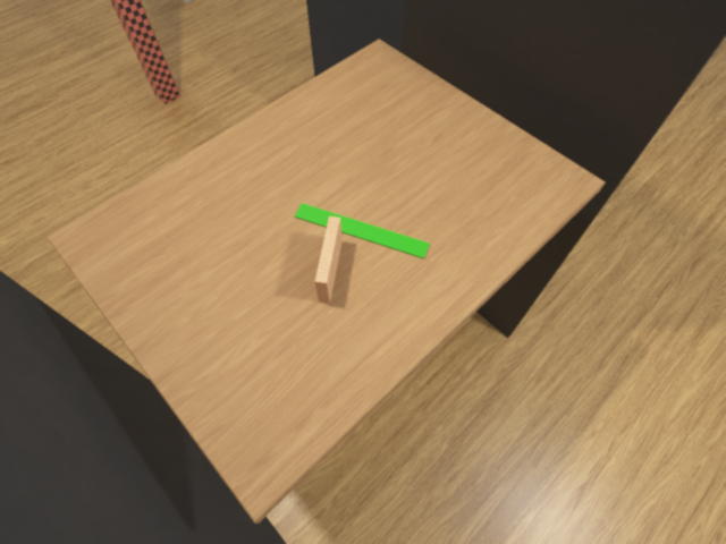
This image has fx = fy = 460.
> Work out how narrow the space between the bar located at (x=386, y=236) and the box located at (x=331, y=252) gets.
0.7 inches.
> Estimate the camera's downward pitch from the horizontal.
60°.
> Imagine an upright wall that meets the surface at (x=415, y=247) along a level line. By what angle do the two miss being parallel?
89°.
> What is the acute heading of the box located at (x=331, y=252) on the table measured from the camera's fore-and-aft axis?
9°.
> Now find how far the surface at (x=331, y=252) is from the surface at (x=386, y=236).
5.3 inches.
